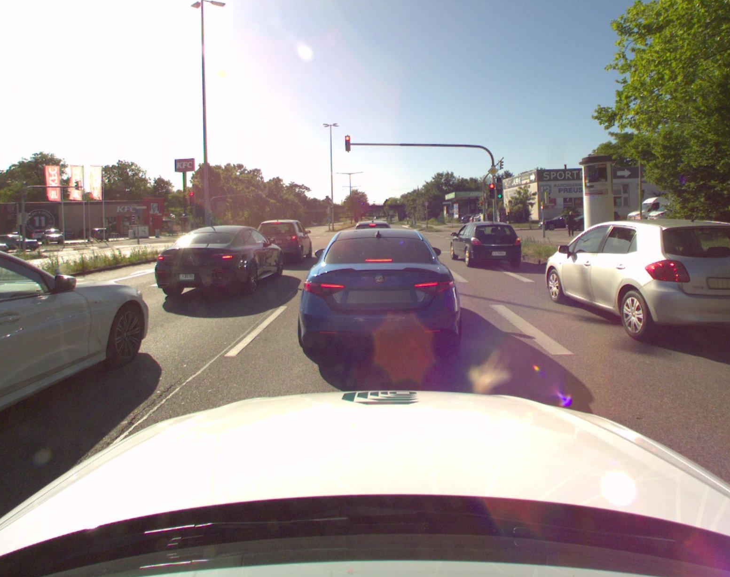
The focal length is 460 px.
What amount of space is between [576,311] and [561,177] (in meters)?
51.6

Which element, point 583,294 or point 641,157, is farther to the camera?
point 641,157

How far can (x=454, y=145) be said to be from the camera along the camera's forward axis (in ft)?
78.1

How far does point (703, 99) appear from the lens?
13.2m

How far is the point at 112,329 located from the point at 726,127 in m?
16.3

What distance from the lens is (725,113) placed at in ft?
43.1

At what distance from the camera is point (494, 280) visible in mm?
11366

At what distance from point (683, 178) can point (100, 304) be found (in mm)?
18526

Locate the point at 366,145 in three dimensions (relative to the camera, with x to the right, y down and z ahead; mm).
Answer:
(131, -7697, 23947)

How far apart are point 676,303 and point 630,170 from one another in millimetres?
57248

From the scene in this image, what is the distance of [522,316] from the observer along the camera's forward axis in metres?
7.14

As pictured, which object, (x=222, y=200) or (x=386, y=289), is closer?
(x=386, y=289)

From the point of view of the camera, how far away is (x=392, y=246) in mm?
5019

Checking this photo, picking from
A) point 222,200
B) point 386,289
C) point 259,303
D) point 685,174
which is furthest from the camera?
point 222,200

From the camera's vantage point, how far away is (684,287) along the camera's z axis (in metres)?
5.15

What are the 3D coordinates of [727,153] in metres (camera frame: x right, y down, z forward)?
(11.01, -4.03, 13.16)

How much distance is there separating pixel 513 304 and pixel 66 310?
654 cm

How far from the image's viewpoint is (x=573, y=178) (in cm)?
5301

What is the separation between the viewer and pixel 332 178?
198 ft

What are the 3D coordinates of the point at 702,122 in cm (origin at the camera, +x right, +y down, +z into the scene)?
(1055, -507, 1338)

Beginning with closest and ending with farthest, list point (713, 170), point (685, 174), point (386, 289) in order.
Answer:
point (386, 289), point (713, 170), point (685, 174)

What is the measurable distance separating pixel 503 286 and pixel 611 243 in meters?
3.80

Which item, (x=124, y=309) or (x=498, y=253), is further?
(x=498, y=253)
